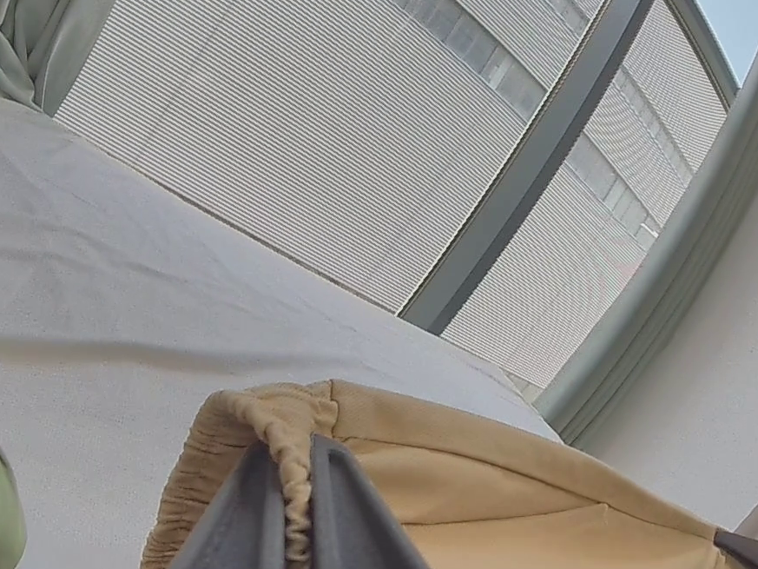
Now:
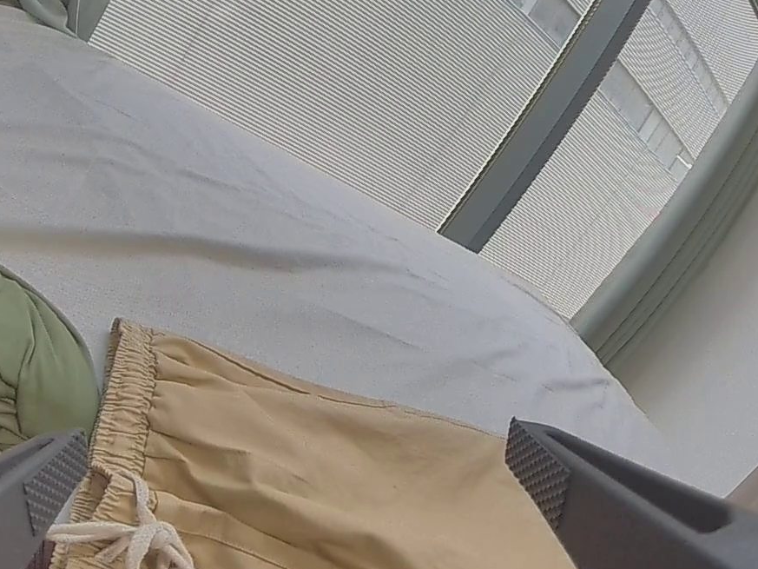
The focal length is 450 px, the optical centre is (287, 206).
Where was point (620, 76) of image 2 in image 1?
[586, 147]
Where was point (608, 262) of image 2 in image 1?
[578, 332]
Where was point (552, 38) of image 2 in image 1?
[519, 112]
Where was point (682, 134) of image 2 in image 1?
[647, 202]
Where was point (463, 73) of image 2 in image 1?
[429, 150]
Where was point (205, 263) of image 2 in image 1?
[147, 366]
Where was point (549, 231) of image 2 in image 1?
[517, 304]
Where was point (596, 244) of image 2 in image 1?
[566, 315]
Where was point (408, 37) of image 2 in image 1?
[375, 116]
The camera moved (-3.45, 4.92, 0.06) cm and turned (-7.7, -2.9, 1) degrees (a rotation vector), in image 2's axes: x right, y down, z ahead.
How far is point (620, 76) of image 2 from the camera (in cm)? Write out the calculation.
Same point in image 1: (586, 147)
Lens distortion: too large to triangulate
Depth ≈ 126.7 cm
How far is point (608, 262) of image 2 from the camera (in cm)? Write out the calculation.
Same point in image 1: (578, 332)
Lens distortion: too large to triangulate
Depth ≈ 159.7 cm
